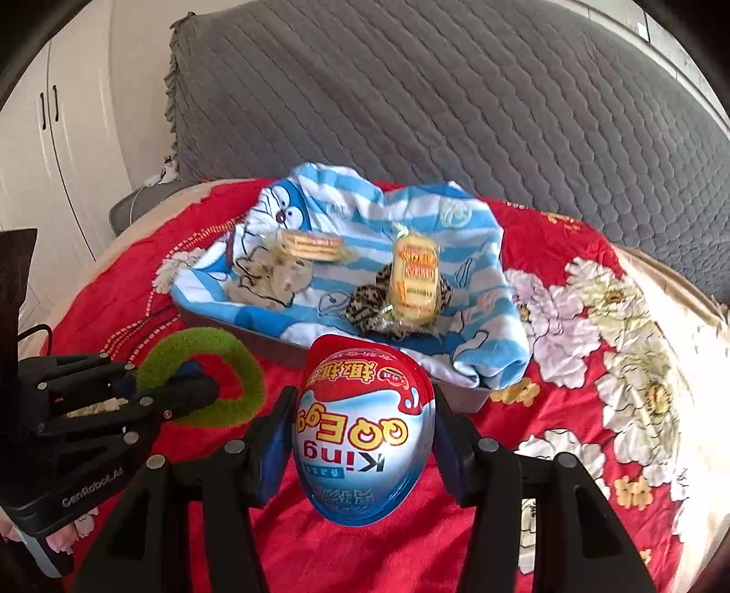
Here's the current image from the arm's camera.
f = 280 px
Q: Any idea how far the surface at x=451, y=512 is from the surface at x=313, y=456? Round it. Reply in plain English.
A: Straight line: 5 inches.
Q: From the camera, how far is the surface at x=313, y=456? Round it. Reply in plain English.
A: Around 3 inches.
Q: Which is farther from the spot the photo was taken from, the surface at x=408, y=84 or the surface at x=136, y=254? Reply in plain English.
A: The surface at x=408, y=84 is farther.
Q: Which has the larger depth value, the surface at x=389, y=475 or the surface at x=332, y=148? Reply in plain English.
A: Farther: the surface at x=332, y=148
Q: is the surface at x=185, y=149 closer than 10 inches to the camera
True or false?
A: False
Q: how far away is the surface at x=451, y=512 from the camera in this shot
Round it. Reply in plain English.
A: I'd estimate 5 inches.
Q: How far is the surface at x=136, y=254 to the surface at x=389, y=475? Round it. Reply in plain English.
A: About 19 inches, straight-line.
